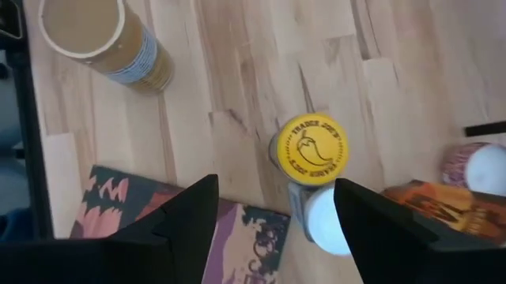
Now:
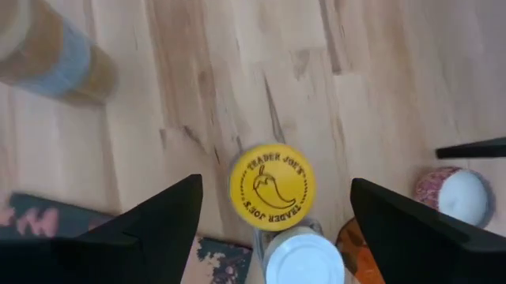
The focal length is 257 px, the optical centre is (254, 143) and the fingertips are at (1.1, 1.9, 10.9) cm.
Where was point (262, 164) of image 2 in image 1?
[304, 129]
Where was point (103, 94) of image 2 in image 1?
[162, 82]
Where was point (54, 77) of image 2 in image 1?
[134, 67]
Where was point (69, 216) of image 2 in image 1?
[137, 185]
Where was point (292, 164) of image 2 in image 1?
[330, 129]
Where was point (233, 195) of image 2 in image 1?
[280, 155]
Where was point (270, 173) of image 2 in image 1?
[311, 137]
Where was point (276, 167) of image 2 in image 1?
[316, 131]
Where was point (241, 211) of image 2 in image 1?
[287, 168]
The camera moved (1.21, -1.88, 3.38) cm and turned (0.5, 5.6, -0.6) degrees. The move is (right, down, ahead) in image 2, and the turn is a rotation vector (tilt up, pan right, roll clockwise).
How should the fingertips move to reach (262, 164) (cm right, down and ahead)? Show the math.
In image 1: (304, 129)
Lens distortion: small
With the camera's turn undone = (304, 129) rotated by (-0.5, -5.6, 0.6) degrees = (278, 132)
Parallax in y = 132 - 164 = -32 px
Pixels from centre = 132 - 143 = -11 px
Depth = (focal length * move down - pixels from centre * move ahead) / parallax = (257 * (-1.88) - (-11) * 3.38) / (-32) = (-483.16 - (-37.18)) / (-32) = -445.98 / (-32) = 13.9 cm
Right of the camera = (x - centre x) * depth / focal length = (262 - 254) * 13.9 / 257 = 0.4 cm
Down from the camera = (y - centre y) * depth / focal length = (164 - 143) * 13.9 / 257 = 1.1 cm
Offset = (right, down, depth) - fingertips = (0.4, 1.1, 13.9) - (1.1, 1.9, 10.9) = (-0.7, -0.8, 3.0) cm
Would closing now pinch that exact spot? no
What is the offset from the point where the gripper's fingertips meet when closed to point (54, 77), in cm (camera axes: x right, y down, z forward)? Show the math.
In image 1: (134, 67)
Lens distortion: small
With the camera's turn undone = (134, 67) rotated by (-0.5, -5.6, 0.6) degrees = (103, 64)
Parallax in x = 103 - 54 = 49 px
Pixels from centre = 103 - 254 = -151 px
Depth = (focal length * move right - pixels from centre * move ahead) / parallax = (257 * 1.21 - (-151) * 3.38) / 49 = (310.97 - (-510.38)) / 49 = 821.35 / 49 = 16.8 cm
Right of the camera: about -13.2 cm
Down from the camera: about -4.4 cm
Offset = (right, down, depth) - fingertips = (-13.2, -4.4, 16.8) - (1.1, 1.9, 10.9) = (-14.3, -6.3, 5.9) cm
Would closing now pinch that exact spot? no
